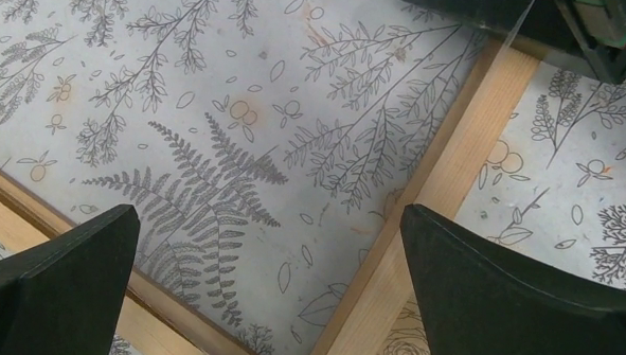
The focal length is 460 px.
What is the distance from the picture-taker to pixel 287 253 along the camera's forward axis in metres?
0.195

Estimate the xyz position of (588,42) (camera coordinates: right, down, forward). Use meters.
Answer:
(0.077, -0.038, 0.131)

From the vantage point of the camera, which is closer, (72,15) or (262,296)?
(262,296)

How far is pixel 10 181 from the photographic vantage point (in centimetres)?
20.9

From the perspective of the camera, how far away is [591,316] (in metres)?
0.065

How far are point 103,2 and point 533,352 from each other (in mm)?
232

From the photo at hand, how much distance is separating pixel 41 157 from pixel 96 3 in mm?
82

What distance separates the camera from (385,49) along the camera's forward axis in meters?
0.198

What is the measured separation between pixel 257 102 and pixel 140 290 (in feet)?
0.319

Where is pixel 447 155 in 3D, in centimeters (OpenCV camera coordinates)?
(4.9, -0.8, 17.1)

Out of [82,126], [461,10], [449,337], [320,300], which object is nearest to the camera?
[449,337]

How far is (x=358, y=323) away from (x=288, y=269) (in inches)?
1.54

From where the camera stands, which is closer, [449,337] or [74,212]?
[449,337]

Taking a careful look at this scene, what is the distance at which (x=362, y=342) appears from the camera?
0.168m

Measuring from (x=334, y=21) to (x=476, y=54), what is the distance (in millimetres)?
62

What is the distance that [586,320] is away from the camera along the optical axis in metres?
0.066

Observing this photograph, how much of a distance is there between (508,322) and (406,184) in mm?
107

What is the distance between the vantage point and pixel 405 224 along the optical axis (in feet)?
0.501

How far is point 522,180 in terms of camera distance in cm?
18.6

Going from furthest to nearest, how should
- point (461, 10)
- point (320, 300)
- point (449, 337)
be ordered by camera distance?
1. point (320, 300)
2. point (461, 10)
3. point (449, 337)

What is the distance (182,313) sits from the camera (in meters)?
0.190

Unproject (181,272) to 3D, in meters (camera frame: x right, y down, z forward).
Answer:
(-0.058, 0.042, 0.199)

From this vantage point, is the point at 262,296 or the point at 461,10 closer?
the point at 461,10
